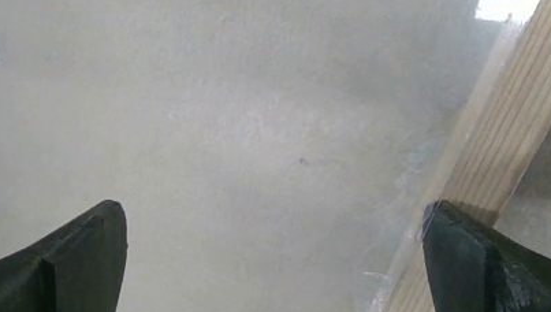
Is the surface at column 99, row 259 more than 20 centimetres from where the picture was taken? No
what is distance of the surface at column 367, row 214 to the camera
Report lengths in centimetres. 18.7 centimetres
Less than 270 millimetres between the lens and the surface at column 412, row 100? Yes
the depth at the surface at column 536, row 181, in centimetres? 15.6 centimetres
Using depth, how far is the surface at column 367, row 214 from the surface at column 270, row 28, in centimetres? 6.5 centimetres
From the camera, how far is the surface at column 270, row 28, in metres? 0.181 metres
